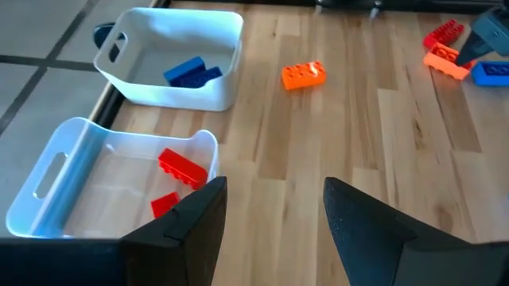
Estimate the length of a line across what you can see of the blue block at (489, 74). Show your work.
True size ≈ 3.7 cm
Opposite edges: (489, 61), (489, 85)
Size in pixels = 85 - 61 = 24 px
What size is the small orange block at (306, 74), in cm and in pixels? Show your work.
True size ≈ 6.7 cm
Opposite edges: (282, 79), (325, 71)
Size in pixels = √((325 - 282)² + (79 - 71)²) = 44 px
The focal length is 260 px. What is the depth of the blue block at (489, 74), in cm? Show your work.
Depth = focal length · true size / size in pixels = 260 · 3.7 / 24 = 40.1 cm
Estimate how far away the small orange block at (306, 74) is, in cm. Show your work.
Depth = focal length · true size / size in pixels = 260 · 6.7 / 44 = 39.6 cm
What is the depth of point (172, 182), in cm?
34.2
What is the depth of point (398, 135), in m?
0.363
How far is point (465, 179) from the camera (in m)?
0.329
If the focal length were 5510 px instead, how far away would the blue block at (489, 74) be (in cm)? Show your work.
Depth = focal length · true size / size in pixels = 5510 · 3.7 / 24 = 849.5 cm
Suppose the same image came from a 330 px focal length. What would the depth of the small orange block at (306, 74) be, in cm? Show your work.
Depth = focal length · true size / size in pixels = 330 · 6.7 / 44 = 50.2 cm
